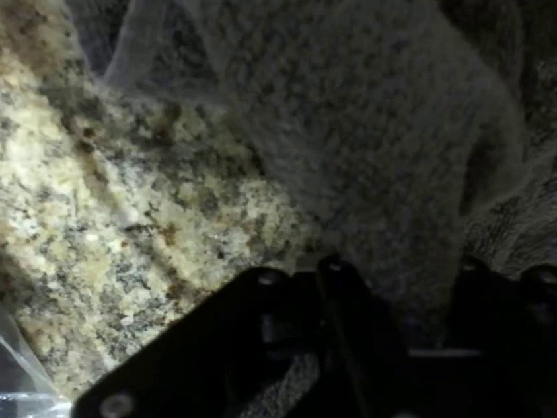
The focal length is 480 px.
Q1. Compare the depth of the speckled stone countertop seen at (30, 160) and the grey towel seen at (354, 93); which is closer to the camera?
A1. grey towel

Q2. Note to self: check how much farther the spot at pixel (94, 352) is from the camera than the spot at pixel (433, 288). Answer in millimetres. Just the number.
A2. 96

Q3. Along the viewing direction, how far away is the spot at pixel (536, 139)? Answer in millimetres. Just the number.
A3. 152

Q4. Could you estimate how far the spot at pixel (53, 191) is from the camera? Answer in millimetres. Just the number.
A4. 183

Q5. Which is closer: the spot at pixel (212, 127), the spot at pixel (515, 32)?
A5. spot at pixel (515, 32)

